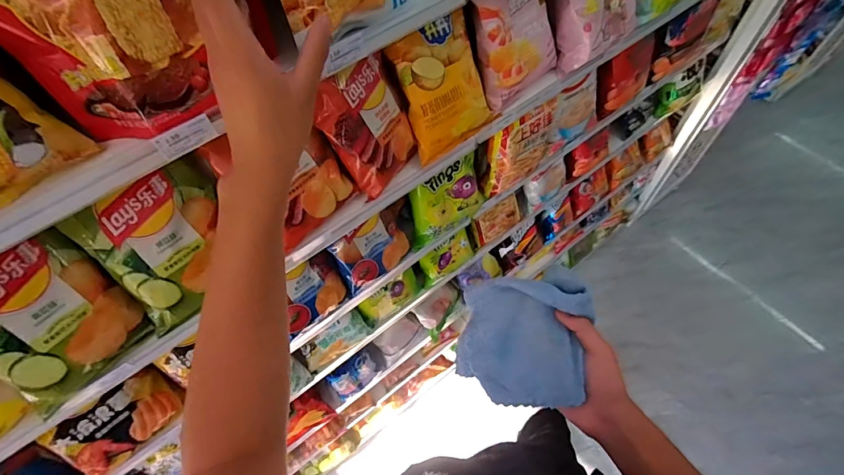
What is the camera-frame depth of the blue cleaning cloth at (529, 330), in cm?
47.1
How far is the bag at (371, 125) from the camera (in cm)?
56.5
